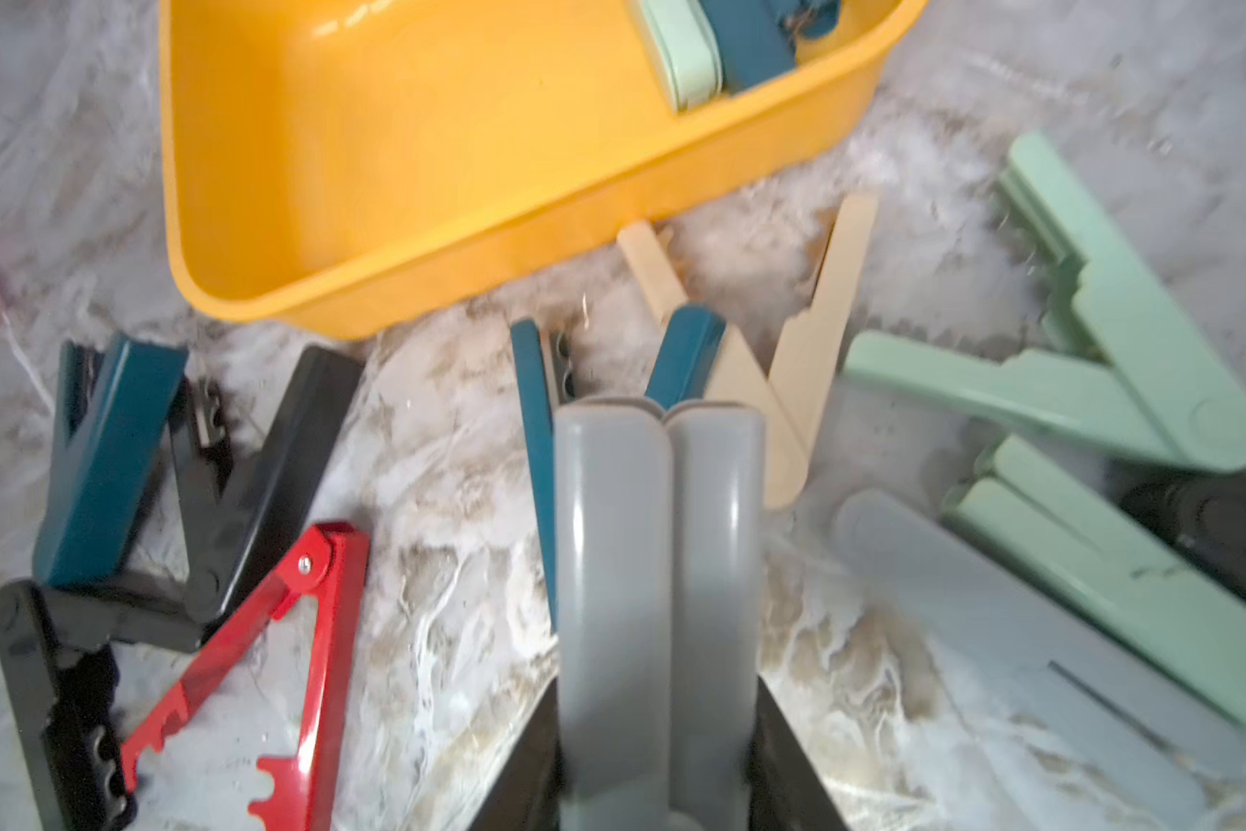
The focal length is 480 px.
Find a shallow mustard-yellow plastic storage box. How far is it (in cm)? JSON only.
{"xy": [406, 151], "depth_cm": 29.5}
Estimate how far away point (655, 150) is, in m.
0.185
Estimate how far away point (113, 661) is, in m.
0.275
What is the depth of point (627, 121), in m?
0.269
